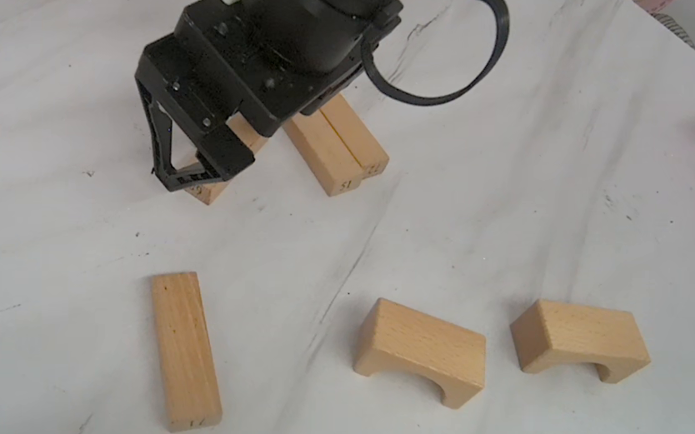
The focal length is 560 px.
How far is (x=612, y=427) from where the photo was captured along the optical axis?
343 mm

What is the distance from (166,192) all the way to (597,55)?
0.446 meters

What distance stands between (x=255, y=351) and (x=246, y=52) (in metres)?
0.145

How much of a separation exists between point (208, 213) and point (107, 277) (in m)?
0.073

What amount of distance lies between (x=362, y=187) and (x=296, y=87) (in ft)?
0.455

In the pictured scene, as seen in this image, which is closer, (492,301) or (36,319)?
(36,319)

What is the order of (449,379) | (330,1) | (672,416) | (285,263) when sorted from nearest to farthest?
(330,1), (449,379), (285,263), (672,416)

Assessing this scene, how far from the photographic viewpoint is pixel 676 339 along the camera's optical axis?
39.9 cm

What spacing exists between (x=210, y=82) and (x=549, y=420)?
249 mm

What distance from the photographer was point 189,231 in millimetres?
328

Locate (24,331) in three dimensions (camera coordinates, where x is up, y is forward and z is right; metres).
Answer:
(-0.055, 0.261, -0.165)

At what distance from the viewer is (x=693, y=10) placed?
71.4cm

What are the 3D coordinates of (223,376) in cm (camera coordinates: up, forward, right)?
(-7.8, 28.4, -6.6)

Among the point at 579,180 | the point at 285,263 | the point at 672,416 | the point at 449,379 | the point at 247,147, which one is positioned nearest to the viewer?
the point at 247,147

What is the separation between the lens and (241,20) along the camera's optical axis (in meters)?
0.261

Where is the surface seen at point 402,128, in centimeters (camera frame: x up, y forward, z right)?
(6.3, 44.2, 3.7)

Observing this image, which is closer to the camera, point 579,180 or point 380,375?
point 380,375

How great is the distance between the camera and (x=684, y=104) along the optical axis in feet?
1.901

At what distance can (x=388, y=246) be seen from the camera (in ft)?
1.213

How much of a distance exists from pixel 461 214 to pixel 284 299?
148 mm

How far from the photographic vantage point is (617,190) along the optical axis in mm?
473

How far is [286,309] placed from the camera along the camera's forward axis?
1.049 feet
